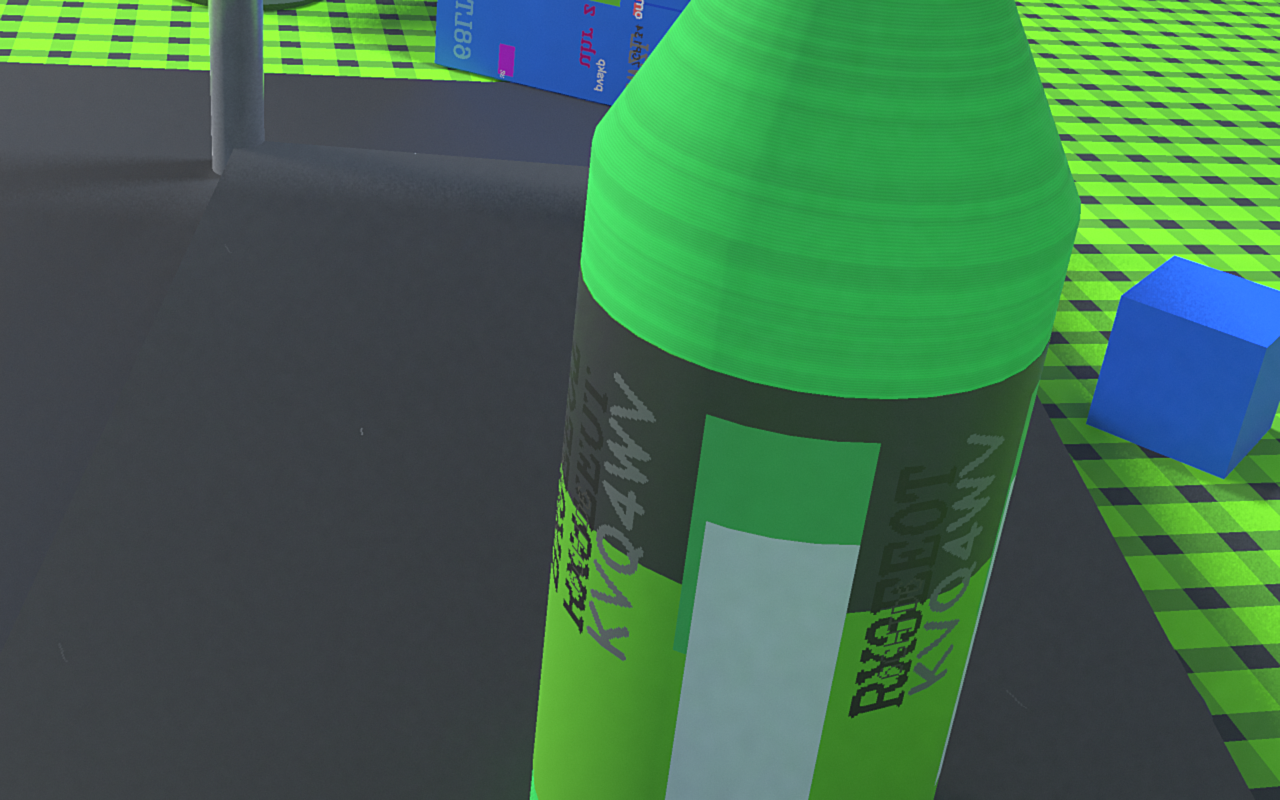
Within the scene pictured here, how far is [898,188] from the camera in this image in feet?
0.637

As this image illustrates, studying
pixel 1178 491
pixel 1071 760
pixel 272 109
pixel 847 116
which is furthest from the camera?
pixel 272 109

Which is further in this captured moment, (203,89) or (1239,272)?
(203,89)

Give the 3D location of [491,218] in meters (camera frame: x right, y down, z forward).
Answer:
(-0.046, -0.057, 0.510)

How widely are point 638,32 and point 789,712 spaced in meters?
0.442

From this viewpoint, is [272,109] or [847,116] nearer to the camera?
[847,116]

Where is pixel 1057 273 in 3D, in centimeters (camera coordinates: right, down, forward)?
(5.4, -1.6, 21.1)

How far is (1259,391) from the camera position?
432 millimetres

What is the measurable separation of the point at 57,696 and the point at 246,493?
7.5 centimetres

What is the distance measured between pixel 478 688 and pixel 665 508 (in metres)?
0.109

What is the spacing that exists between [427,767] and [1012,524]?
0.160 metres

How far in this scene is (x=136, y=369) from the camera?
1.329ft

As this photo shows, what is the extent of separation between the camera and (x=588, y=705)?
0.242 m

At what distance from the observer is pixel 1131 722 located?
1.064ft

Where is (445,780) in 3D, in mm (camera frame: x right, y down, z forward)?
(-35, 68, 290)

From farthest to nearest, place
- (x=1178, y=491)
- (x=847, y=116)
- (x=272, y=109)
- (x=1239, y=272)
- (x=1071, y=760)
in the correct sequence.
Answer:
(x=272, y=109) > (x=1239, y=272) > (x=1178, y=491) > (x=1071, y=760) > (x=847, y=116)

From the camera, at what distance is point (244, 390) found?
1.318ft

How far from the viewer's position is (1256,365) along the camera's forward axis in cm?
42.1

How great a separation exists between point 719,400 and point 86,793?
0.470 feet

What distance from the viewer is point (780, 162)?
0.195 metres

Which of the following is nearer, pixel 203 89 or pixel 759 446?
pixel 759 446

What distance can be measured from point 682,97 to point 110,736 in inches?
6.48

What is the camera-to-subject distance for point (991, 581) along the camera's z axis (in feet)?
1.190
